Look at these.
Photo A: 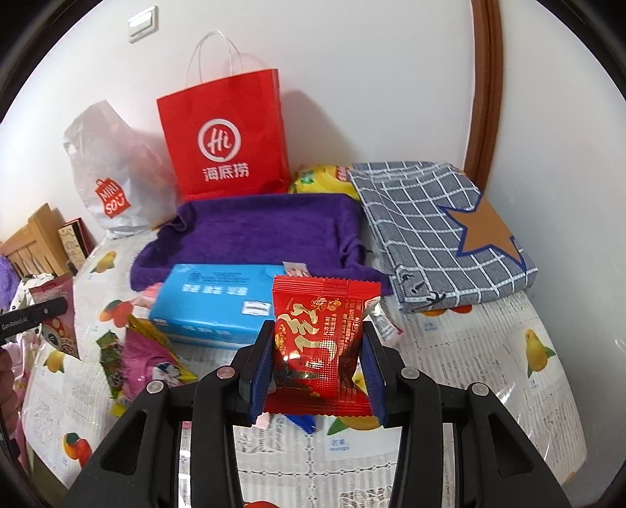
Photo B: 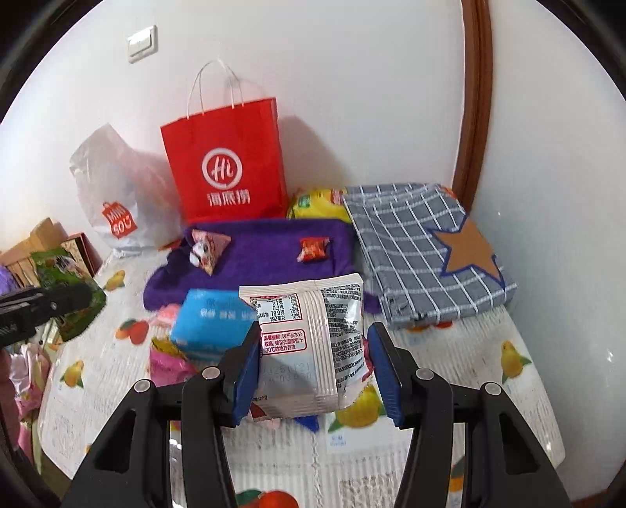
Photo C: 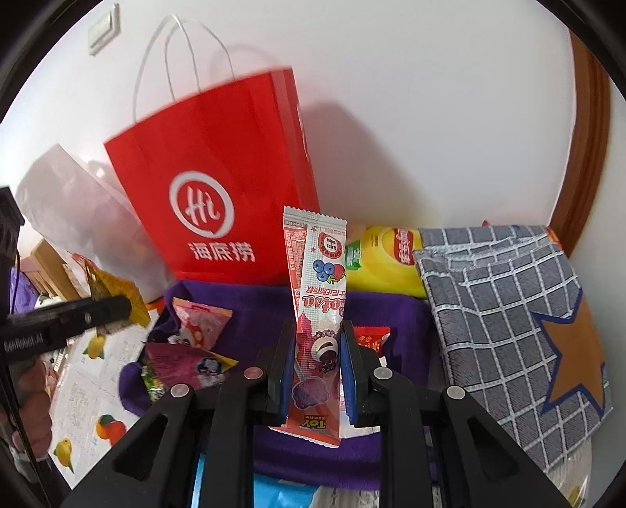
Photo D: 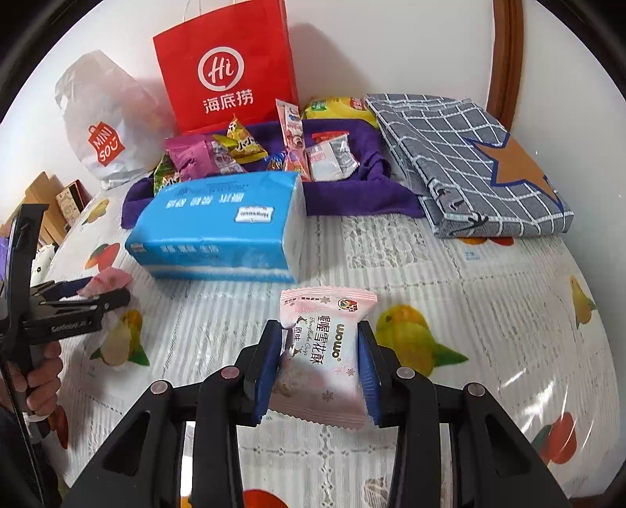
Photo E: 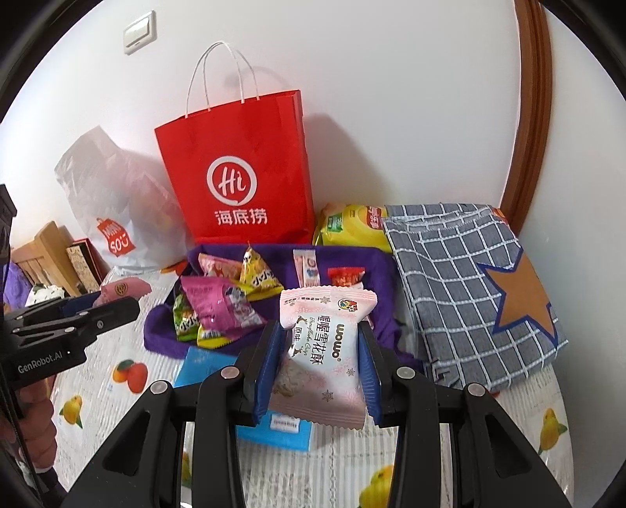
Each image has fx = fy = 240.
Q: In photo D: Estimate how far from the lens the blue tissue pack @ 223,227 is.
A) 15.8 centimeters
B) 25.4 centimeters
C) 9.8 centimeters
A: A
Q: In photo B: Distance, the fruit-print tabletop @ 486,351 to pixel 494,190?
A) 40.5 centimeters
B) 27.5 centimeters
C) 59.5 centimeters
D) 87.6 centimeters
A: A
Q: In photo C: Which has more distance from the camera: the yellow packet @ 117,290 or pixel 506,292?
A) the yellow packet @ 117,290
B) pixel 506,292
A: B
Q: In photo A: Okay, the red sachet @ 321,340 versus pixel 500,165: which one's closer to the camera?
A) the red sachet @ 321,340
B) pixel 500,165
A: A
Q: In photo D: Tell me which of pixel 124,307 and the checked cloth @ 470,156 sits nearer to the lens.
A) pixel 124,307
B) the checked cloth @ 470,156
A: A
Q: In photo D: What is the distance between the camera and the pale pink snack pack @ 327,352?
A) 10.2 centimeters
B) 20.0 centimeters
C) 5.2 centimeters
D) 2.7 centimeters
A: A
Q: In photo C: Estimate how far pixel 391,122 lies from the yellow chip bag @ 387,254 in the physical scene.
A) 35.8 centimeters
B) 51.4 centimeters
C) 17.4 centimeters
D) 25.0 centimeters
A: C
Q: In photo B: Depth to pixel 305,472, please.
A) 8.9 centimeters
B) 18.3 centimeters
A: B
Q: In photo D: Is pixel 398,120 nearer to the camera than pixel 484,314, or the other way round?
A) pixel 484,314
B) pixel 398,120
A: A
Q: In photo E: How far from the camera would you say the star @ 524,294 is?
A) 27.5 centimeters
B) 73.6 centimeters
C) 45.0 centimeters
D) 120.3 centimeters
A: A
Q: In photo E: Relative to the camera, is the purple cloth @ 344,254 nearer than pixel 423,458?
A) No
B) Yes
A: A
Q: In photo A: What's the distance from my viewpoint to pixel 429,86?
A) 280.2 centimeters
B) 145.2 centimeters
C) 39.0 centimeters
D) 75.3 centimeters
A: C
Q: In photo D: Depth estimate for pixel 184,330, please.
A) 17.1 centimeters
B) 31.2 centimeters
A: A
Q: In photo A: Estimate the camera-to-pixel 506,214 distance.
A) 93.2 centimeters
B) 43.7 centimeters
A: B
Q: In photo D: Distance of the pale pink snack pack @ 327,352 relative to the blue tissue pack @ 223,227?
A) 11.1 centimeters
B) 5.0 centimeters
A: A
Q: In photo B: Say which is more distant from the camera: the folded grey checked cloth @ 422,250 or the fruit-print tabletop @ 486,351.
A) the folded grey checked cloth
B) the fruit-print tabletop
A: A
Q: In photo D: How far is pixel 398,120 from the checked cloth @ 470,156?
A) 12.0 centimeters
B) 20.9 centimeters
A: A
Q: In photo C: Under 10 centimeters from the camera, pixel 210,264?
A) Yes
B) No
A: B
